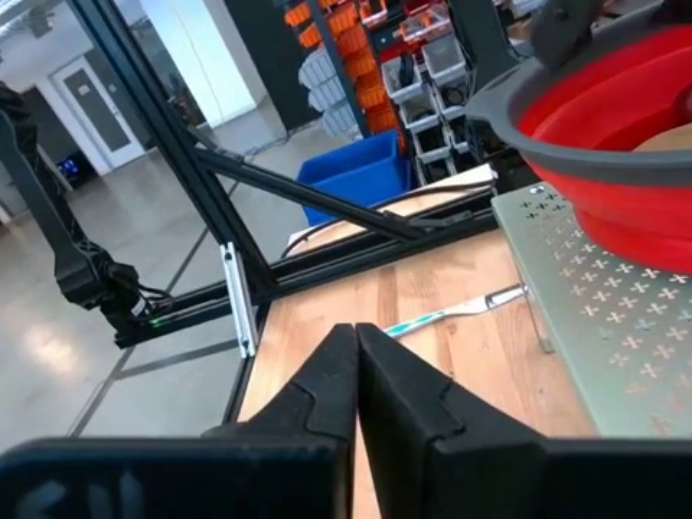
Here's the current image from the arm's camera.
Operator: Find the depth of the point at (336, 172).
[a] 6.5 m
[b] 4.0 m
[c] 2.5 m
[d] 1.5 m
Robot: [c] 2.5 m
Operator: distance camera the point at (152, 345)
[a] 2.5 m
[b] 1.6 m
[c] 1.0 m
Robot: [a] 2.5 m
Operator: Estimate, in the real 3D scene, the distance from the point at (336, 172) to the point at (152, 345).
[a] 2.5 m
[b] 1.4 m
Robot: [b] 1.4 m
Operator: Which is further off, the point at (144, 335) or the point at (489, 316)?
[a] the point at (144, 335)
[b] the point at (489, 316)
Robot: [a] the point at (144, 335)
